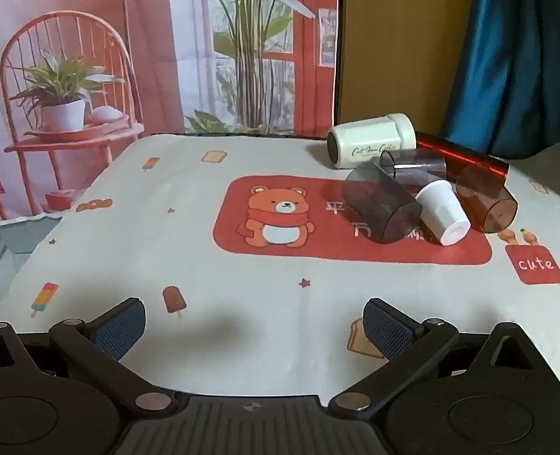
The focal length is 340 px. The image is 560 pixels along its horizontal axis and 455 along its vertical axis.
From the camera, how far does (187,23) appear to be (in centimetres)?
64.7

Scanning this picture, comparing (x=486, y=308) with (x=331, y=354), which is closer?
(x=331, y=354)

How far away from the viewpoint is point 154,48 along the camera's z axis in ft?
2.202

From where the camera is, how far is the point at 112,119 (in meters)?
0.763

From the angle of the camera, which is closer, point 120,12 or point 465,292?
point 465,292

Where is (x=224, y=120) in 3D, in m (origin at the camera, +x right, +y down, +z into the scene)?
(-0.136, -0.270, 0.815)

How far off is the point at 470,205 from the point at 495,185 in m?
0.050

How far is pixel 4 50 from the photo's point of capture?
0.564 meters

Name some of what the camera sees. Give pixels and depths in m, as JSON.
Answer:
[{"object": "small white cup", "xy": [442, 211], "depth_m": 0.393}, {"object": "red bear mat", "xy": [283, 220], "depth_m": 0.446}, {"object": "printed backdrop", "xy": [124, 29], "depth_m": 0.624}, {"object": "shiny red tumbler", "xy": [462, 156], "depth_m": 0.490}, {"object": "smoky grey cup", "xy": [380, 202], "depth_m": 0.395}, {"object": "brown translucent cup", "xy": [486, 199], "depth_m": 0.410}]

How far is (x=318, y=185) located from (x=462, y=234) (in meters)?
0.226

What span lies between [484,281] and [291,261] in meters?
0.243

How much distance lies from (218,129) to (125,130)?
24.3 cm

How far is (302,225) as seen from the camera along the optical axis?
0.439m

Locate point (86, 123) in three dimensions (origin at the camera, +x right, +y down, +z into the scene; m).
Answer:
(-0.499, -0.272, 0.751)

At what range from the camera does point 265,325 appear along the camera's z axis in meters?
0.319

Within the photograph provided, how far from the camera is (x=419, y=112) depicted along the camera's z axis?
669 mm

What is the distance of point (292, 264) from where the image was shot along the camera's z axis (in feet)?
1.258

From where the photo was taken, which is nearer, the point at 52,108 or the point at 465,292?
the point at 465,292
